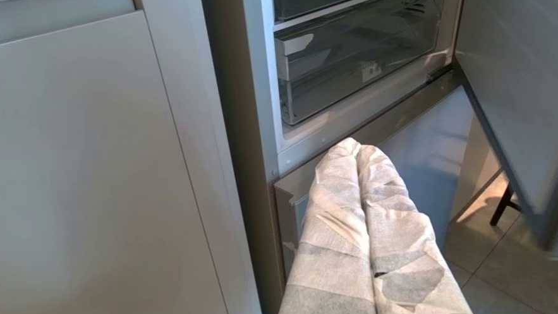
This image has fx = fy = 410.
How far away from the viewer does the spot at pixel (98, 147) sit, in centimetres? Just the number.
44.8

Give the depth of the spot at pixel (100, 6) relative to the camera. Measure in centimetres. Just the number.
40.9

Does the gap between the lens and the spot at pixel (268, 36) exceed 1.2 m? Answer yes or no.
no

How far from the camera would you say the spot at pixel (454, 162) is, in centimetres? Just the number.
101.9

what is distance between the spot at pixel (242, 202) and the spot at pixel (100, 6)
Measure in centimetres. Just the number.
36.3

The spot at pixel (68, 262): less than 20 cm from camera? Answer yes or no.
no

